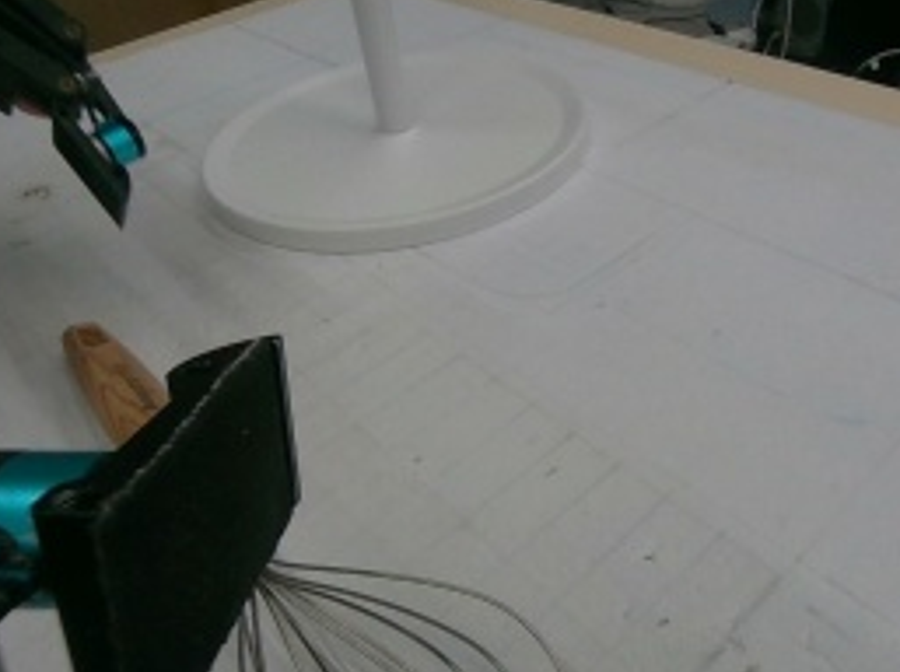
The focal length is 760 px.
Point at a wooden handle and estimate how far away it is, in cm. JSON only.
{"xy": [124, 393], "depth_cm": 25.0}
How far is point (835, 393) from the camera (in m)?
0.252
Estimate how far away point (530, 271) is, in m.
0.321
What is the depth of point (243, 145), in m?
0.417
